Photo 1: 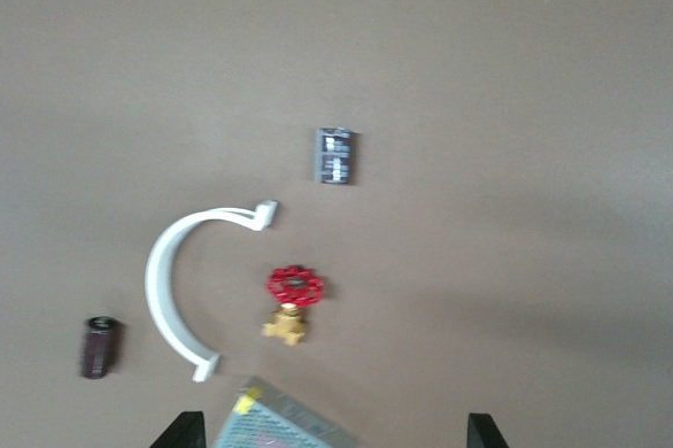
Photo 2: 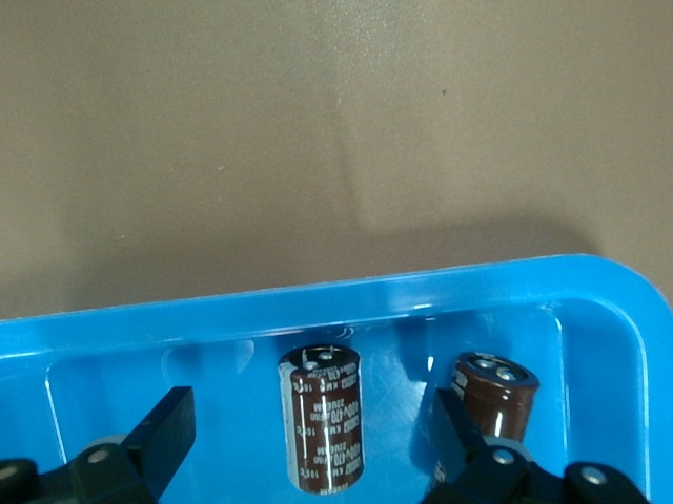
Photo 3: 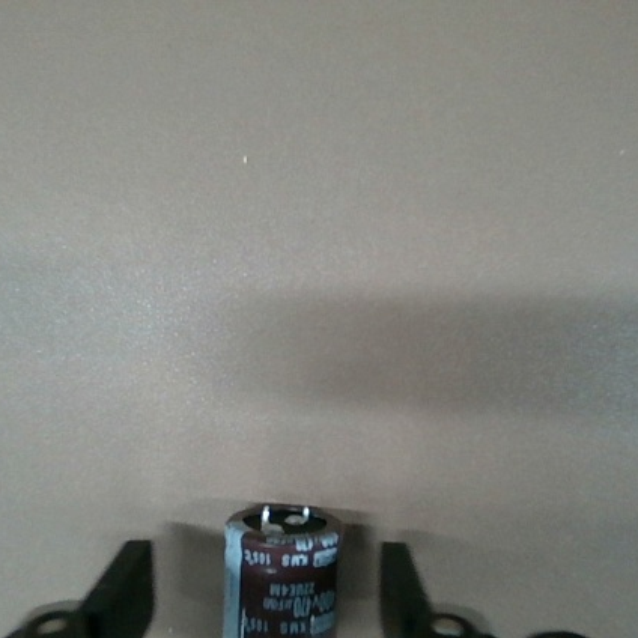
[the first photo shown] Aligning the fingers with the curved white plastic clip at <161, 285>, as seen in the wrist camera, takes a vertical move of 2 centimetres up.
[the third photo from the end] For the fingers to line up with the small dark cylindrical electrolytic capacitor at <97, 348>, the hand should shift 27 centimetres to the left.
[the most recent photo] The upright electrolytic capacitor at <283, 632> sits 3 centimetres from the gripper's fingertips.
